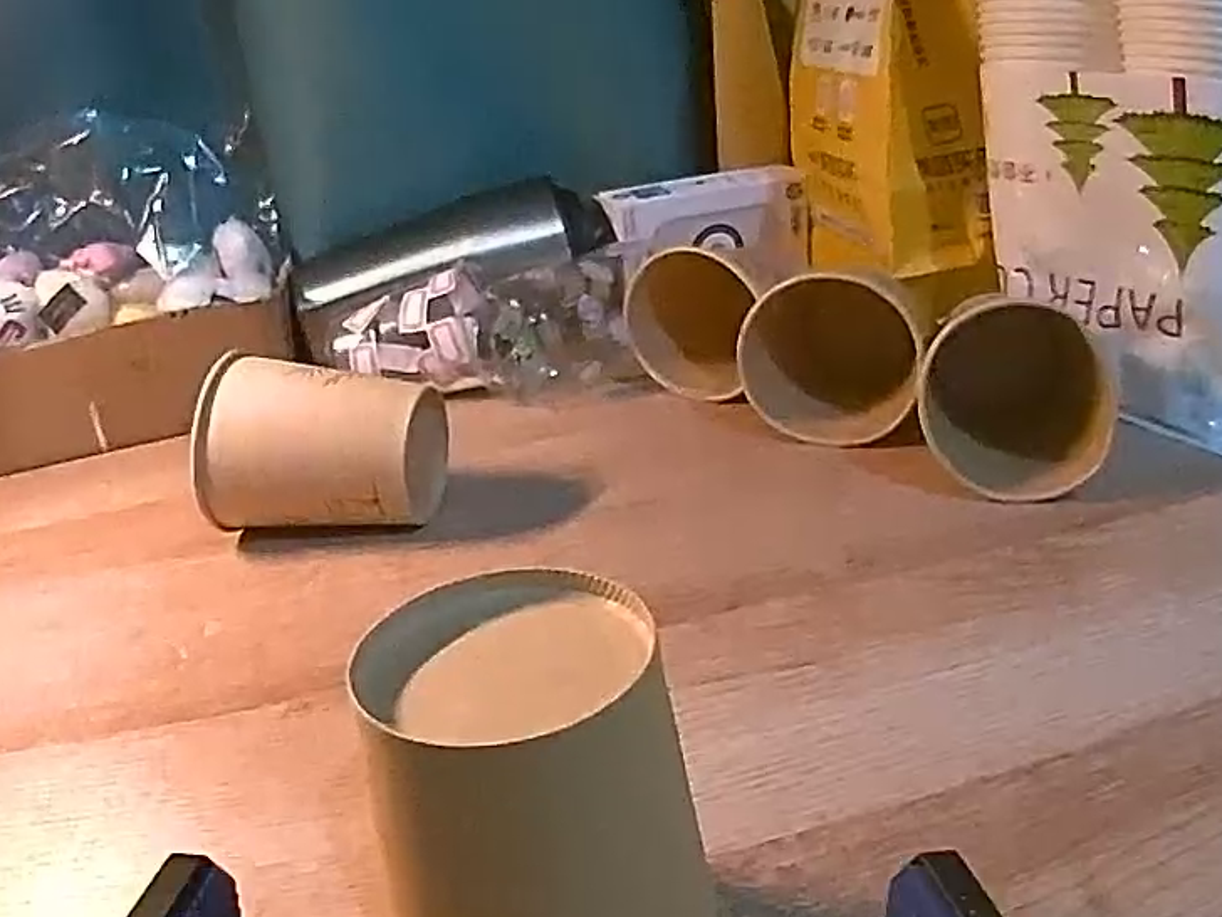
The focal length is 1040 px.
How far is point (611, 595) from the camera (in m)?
0.18
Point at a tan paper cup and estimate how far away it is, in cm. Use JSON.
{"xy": [537, 832], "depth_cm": 15.4}
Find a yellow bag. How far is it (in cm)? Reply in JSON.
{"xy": [856, 59], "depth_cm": 43.9}
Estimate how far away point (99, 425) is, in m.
0.51
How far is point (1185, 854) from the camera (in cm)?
19.8
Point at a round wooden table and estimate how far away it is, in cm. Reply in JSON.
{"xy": [1083, 697], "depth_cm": 25.0}
